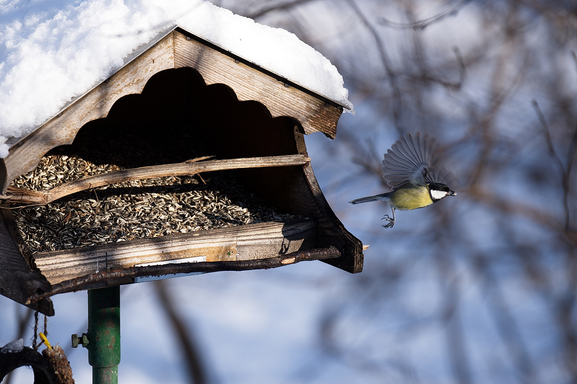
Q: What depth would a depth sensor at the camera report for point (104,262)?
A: approximately 793 millimeters
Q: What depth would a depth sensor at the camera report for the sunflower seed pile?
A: approximately 948 millimeters
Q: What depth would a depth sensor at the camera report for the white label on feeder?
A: approximately 826 millimeters
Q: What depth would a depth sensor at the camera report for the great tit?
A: approximately 948 millimeters
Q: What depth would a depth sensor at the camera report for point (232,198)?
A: approximately 1019 millimeters
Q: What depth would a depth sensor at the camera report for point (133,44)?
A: approximately 768 millimeters
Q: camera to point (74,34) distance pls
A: approximately 785 millimeters
